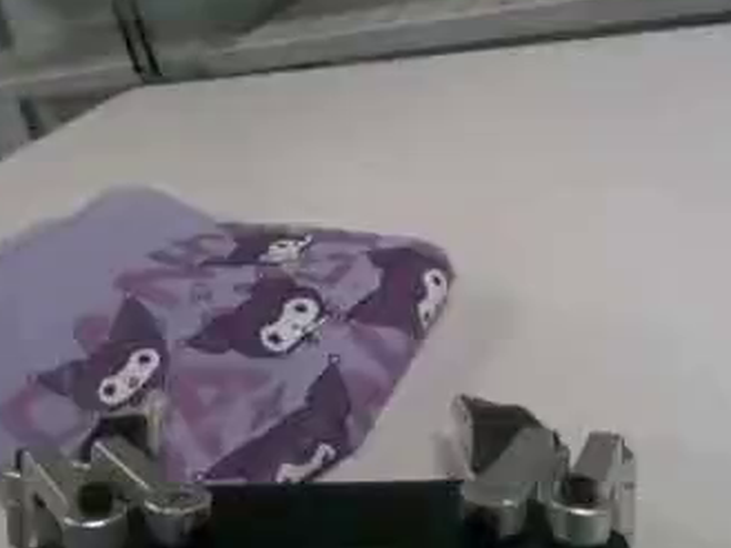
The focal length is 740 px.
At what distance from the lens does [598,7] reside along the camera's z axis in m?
0.908

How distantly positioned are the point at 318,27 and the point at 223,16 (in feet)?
0.698

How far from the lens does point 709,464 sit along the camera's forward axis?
21.2 cm

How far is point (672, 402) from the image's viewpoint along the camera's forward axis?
23.4cm

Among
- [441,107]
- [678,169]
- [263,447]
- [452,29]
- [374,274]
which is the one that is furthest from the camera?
[452,29]

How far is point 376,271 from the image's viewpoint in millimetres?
289

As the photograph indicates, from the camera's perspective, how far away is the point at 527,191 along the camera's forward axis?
0.379 meters

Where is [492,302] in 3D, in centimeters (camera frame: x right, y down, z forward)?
(5.0, 1.2, 30.2)

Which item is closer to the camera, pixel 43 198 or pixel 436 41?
pixel 43 198

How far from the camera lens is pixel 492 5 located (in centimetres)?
100.9

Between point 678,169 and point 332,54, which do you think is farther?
point 332,54

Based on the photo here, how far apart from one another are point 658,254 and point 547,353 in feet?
0.246

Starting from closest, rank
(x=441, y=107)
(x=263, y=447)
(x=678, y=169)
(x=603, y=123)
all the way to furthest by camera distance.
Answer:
(x=263, y=447) < (x=678, y=169) < (x=603, y=123) < (x=441, y=107)

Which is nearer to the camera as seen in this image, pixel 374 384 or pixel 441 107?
pixel 374 384

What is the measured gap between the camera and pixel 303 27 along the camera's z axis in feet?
3.903

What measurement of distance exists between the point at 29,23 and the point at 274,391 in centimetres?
193.6

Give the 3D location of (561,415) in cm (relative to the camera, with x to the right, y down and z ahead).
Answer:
(6.1, 4.5, 23.9)

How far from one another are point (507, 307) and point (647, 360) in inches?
2.35

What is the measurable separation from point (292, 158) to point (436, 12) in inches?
25.35

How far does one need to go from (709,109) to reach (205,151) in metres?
0.343

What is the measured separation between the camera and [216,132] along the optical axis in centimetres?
60.3

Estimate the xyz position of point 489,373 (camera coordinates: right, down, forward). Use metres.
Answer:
(0.043, 0.035, 0.263)

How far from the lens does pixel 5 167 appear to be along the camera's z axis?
67.0cm
